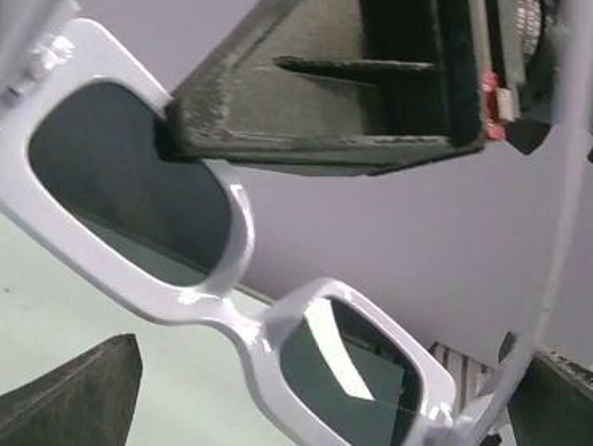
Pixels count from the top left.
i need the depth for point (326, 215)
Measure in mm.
836 mm
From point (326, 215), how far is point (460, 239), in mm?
179 mm
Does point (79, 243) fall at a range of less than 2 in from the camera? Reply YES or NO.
NO
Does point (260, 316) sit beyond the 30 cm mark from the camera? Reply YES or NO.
NO
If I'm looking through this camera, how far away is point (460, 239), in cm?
80.3 cm
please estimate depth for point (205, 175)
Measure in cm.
15.5 cm
